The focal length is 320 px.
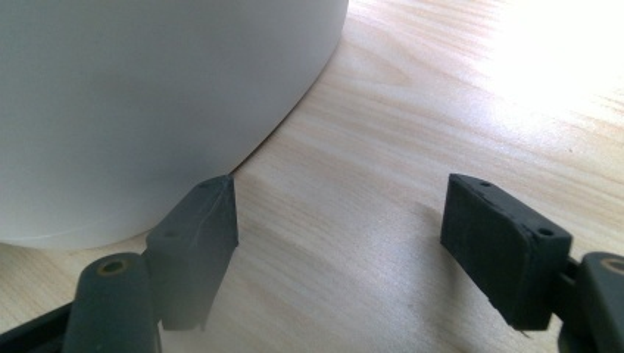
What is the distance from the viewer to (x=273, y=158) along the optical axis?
127mm

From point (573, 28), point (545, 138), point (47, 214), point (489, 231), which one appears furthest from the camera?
point (573, 28)

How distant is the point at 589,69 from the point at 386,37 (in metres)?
0.096

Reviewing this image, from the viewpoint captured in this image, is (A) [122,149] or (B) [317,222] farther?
(B) [317,222]

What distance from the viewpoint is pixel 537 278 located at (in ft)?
0.206

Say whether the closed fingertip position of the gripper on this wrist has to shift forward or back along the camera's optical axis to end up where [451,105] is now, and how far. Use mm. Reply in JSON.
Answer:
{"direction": "forward", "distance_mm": 27}

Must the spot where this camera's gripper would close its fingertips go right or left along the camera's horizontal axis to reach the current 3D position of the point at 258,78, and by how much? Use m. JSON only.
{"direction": "left", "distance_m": 0.028}

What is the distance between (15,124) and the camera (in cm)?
7.3

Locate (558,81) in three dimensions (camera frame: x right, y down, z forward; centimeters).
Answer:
(11.4, -4.4, 14.6)

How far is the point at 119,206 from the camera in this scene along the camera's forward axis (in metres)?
0.104

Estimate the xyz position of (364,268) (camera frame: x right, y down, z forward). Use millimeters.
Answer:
(17, 30, 105)

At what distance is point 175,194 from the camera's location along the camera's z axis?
10.1 centimetres

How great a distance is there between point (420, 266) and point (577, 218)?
6.1cm

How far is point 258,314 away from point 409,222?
0.059 metres

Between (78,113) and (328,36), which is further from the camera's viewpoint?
(328,36)

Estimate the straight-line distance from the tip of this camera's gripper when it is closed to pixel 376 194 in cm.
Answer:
1.6

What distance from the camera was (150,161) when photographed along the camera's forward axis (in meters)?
0.101

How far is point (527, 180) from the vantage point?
0.395ft

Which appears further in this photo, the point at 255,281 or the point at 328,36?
the point at 328,36

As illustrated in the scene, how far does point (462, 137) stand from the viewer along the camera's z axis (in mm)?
130

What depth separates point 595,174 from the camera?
121 mm

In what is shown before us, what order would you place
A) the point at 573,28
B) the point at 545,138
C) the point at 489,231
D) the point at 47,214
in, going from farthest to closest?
the point at 573,28
the point at 545,138
the point at 47,214
the point at 489,231

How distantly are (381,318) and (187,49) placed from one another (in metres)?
0.097

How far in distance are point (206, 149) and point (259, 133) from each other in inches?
0.99

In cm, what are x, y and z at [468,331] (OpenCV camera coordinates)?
(4.7, 4.7, 9.6)

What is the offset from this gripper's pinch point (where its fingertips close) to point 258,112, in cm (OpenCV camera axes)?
(-2.9, -3.1, 1.1)

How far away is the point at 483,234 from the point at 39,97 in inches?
4.22
